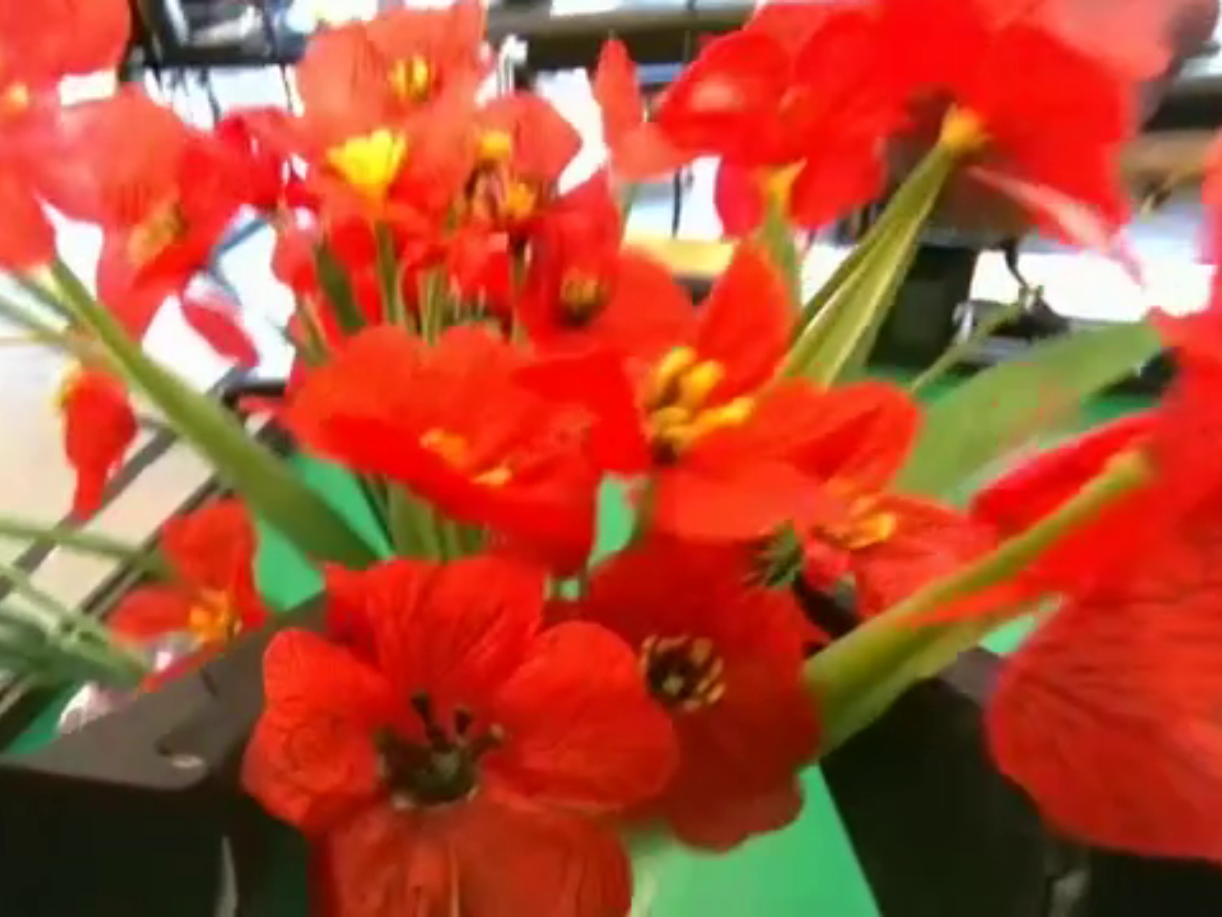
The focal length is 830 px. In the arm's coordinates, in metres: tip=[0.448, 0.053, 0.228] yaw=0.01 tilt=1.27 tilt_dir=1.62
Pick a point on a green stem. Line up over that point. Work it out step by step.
Green stem: pixel (897, 648)
Going straight down, the gripper lands at: (592, 610)
Error right in the image ≈ 0.028 m
Error up in the image ≈ -0.026 m
Image right, in the arm's axes = (cos(yaw), sin(yaw)) = (cos(0.01), sin(0.01)) = (1.000, 0.010)
Image up, in the arm's axes = (-sin(yaw), cos(yaw)) = (-0.010, 1.000)
Move = error right × image right + error up × image up = 0.028 × (1.000, 0.010) + (-0.026) × (-0.010, 1.000) = (0.028, -0.026) m
Goal = tip + move = (0.448, 0.053) + (0.028, -0.026) = (0.476, 0.027) m
Length of the move = √(0.028² + (-0.026)²) = 0.038 m
Lined up before the move (within 0.02 m)? 0.038 ≥ 0.02, so no
